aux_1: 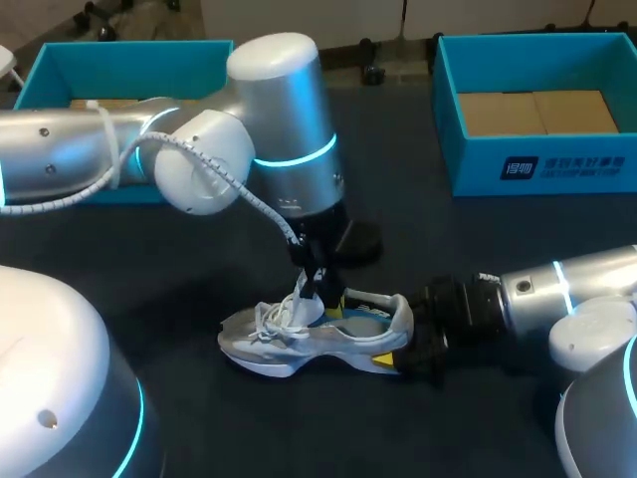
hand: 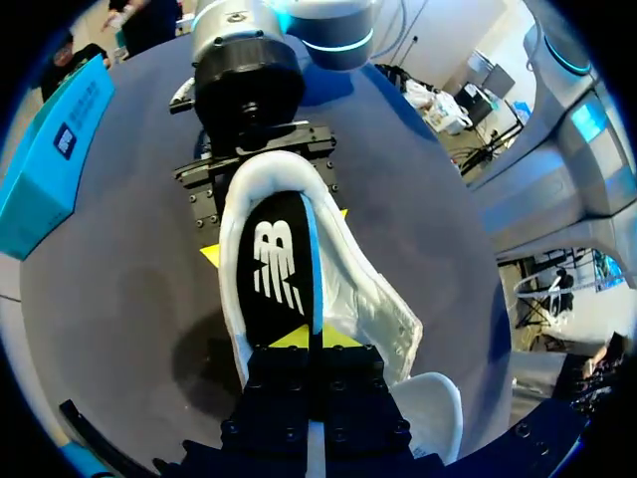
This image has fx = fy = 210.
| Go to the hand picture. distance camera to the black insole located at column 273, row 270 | 11.2 cm |
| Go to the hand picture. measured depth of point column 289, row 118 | 13.3 cm |
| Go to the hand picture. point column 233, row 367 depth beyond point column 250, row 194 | 5.9 cm |
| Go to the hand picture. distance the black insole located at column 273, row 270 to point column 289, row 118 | 10.8 cm |
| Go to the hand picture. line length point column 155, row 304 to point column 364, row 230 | 23.9 cm |
